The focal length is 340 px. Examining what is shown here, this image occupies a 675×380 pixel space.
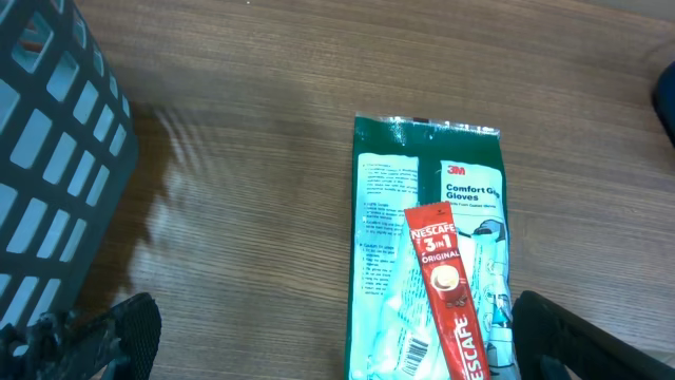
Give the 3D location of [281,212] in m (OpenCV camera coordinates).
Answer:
(-0.047, 0.018, 0.280)

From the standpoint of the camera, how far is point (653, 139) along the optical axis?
34.8cm

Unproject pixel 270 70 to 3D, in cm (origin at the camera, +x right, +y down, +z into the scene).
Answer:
(-6.5, -11.4, 32.3)

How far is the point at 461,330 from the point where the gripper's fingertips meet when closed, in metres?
0.151

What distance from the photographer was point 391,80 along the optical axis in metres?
0.335

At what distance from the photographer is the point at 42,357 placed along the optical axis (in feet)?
0.207

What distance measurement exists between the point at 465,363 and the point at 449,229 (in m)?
0.083

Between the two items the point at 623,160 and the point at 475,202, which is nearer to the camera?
the point at 475,202

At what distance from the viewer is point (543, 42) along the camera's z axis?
0.375 metres

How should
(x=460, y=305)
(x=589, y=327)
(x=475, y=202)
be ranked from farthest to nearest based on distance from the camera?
(x=475, y=202), (x=460, y=305), (x=589, y=327)

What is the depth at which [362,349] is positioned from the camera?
0.767 feet

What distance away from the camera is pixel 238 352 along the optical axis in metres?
0.243

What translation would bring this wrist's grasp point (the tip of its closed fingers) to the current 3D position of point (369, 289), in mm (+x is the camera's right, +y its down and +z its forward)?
(23, 39, 156)

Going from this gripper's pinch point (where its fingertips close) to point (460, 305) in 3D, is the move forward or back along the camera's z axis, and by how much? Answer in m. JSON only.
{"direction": "forward", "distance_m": 0.122}

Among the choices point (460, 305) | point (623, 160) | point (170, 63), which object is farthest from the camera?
point (623, 160)

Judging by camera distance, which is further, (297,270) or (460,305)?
(297,270)

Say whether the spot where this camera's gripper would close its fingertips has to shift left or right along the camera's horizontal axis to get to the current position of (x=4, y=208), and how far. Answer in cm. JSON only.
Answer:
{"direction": "left", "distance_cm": 14.4}

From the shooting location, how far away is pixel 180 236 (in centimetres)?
26.5

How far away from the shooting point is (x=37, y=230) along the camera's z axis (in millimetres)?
171

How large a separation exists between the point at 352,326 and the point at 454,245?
0.301 feet

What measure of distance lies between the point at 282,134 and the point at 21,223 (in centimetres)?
18.6

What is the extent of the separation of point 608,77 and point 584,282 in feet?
0.760

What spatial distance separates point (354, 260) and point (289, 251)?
52mm

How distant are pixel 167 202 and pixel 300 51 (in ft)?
0.613

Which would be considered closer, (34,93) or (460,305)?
(34,93)

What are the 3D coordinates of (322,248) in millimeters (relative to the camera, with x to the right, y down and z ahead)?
(-14, 46, 274)

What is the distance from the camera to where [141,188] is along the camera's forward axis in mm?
274
